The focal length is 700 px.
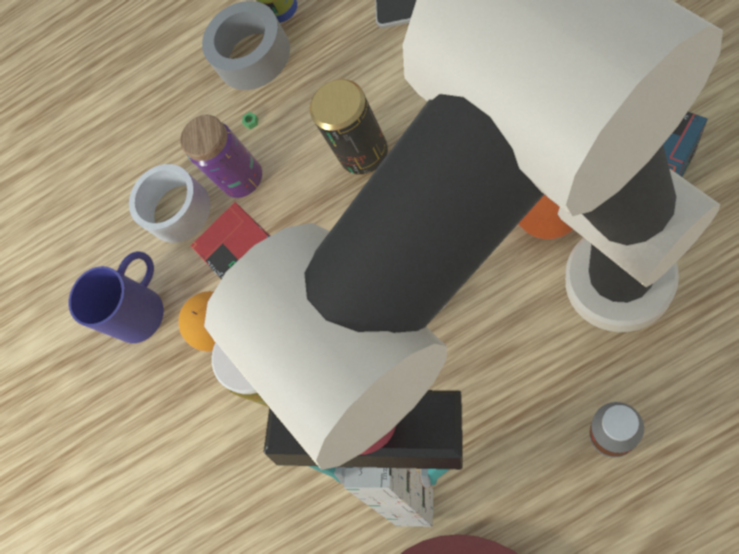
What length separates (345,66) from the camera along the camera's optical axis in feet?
3.119

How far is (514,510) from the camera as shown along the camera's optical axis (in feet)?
2.362

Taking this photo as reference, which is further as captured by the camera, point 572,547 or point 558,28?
point 572,547

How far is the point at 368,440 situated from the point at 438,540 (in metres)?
0.395

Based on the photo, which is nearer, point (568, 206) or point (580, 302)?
point (568, 206)

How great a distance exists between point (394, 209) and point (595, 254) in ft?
1.328

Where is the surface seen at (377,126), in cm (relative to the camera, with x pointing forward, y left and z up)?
(83.6, -0.9, 18.1)

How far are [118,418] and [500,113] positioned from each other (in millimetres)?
744

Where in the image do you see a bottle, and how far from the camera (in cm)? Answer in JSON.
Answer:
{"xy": [616, 429], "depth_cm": 61.7}

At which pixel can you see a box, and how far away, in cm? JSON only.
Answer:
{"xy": [393, 494], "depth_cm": 59.2}

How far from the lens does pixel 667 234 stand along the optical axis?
0.534 m

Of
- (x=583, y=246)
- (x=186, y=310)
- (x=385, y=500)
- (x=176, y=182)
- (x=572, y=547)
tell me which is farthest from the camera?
(x=176, y=182)

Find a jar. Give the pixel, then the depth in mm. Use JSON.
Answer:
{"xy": [221, 156], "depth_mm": 831}

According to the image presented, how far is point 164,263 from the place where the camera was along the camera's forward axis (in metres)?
0.925

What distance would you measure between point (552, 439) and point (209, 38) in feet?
2.268

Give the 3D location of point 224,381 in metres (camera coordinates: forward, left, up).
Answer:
(0.718, 0.149, -0.108)

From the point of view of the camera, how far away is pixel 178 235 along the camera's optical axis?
2.996 ft

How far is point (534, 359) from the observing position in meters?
0.763

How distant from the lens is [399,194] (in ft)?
0.973

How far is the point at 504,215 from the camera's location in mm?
294
